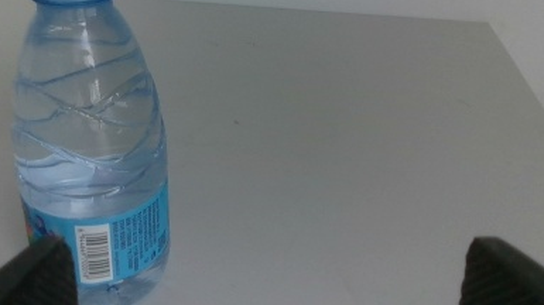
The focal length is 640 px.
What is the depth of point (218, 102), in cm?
48.1
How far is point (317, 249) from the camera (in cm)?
34.6
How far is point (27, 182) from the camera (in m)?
0.262
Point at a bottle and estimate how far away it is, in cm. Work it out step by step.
Location: (89, 136)
Endpoints: (13, 135), (161, 117)
Size in pixels = √((161 - 13)² + (135 - 117)²) = 149 px
Physical size ≈ 5.9 cm
Distance = focal length · physical size / size in pixels = 640 · 5.9 / 149 = 25.3 cm
